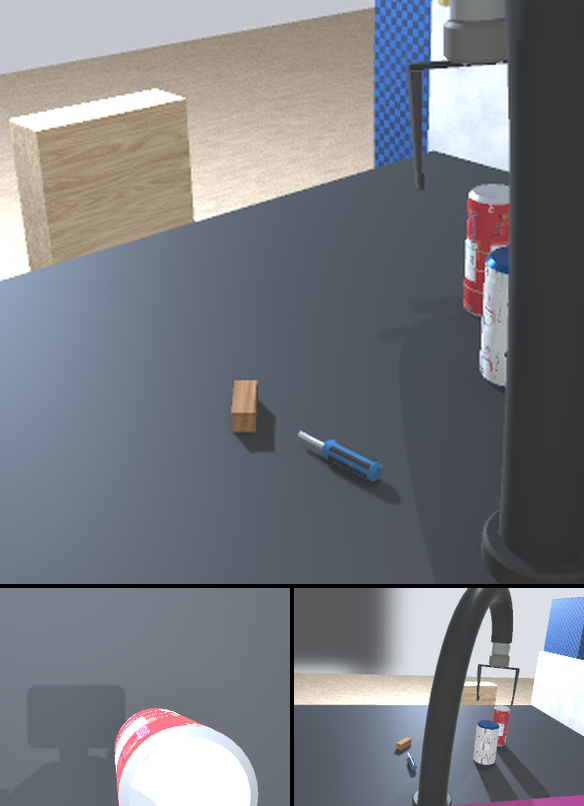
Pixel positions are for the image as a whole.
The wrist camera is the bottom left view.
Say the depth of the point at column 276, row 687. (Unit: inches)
Close to 12.6 inches.
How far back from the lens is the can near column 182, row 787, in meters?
Roughly 0.182 meters from the viewpoint.
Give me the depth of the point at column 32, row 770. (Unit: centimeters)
The camera is 31.0 centimeters from the point at column 32, row 770.
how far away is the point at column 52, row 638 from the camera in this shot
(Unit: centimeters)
The point at column 52, row 638 sits about 30.9 centimeters away.
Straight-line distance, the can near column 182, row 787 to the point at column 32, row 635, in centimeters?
Estimated: 16.9 centimeters.
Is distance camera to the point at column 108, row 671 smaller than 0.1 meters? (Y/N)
N
